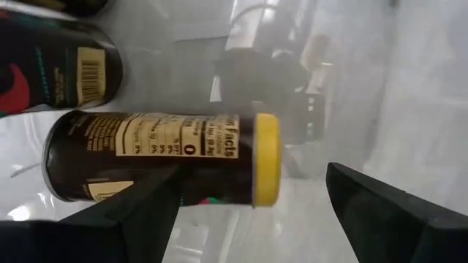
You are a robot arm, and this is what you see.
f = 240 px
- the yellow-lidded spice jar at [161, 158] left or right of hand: left
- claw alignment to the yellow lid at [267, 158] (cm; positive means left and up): -0.4, 0.8
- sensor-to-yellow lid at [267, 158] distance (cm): 10.8
